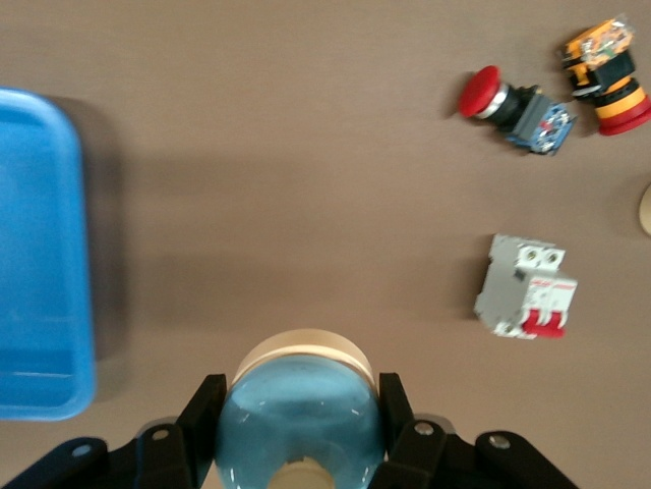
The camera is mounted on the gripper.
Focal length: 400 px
Query: what depth is the spot at x=421, y=202 at
Result: 324mm
Query: What's the distance to the spot at x=603, y=137 from the camera position?
Result: 318mm
Query: The bell at x=299, y=412 vs the spot at x=633, y=437, which is nearer the lens?
Result: the bell at x=299, y=412
Query: Which is the closer of the two, the spot at x=504, y=339 or the spot at x=341, y=446?
Result: the spot at x=341, y=446
Query: Work out which of the spot at x=164, y=68 and the spot at x=257, y=440 is closer to the camera.
Result: the spot at x=257, y=440
Query: Determine the distance from the bell at x=299, y=412 to the spot at x=421, y=202.
Result: 235mm
